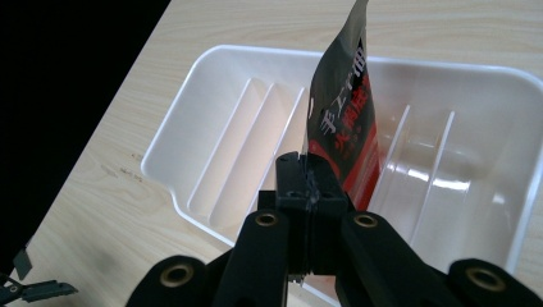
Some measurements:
**Question:** Who's farther from the camera here, the surface at (293, 184) or the white ribbed tray at (211, 96)?
**Answer:** the white ribbed tray at (211, 96)

**Question:** what depth is the surface at (32, 259) at
**Answer:** about 38.5 cm

**Question:** Camera-to-surface at (149, 160) range?
**Answer:** about 22.0 cm

